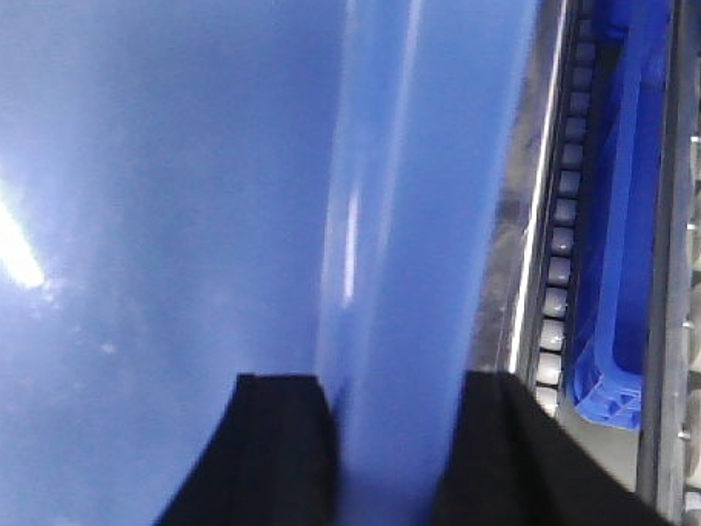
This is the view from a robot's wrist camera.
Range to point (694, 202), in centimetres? 26.3 centimetres
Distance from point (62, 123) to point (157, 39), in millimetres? 41 millimetres
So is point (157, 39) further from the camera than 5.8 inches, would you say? yes
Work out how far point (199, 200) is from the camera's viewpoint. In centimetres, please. 23.2 centimetres
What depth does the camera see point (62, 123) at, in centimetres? 24.7 centimetres
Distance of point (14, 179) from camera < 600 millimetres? yes
